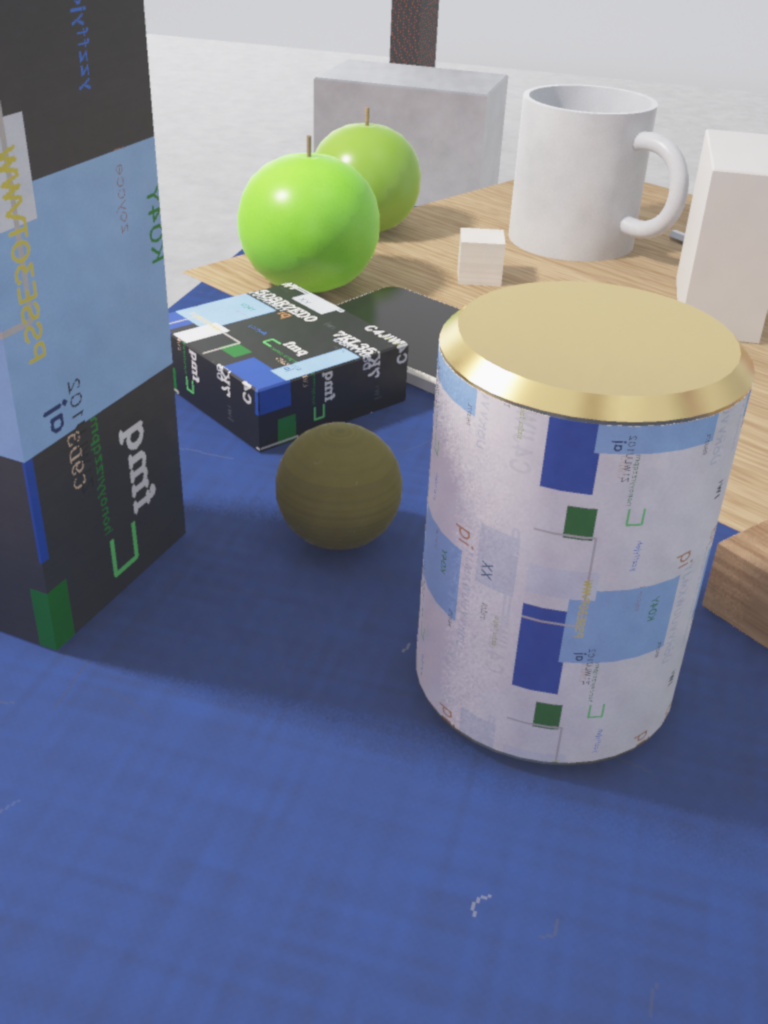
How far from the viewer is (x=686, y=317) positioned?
258mm

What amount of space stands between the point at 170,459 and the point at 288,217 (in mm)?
210

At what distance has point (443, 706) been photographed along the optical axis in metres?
0.286

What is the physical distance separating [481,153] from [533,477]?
2345mm

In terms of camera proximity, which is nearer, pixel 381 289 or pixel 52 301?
pixel 52 301

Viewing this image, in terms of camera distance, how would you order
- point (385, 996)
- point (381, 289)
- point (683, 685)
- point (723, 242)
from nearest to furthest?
point (385, 996)
point (683, 685)
point (723, 242)
point (381, 289)

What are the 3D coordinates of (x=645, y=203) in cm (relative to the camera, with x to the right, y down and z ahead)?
(17.7, -20.9, 71.1)

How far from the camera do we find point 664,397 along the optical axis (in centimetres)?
22.2

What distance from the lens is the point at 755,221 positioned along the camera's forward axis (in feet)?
1.602

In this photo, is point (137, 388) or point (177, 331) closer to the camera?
point (137, 388)

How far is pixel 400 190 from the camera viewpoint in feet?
1.982

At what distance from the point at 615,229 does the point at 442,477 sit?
0.399m

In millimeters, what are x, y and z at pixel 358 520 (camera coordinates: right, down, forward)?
(-8, 3, 337)

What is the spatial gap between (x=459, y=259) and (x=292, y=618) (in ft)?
1.000

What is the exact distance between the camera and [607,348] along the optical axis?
0.241 metres

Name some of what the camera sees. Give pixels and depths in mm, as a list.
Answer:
- can (572,512): 233 mm
- ball (338,486): 332 mm

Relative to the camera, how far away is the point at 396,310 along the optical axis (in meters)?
0.517

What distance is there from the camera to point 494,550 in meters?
0.247
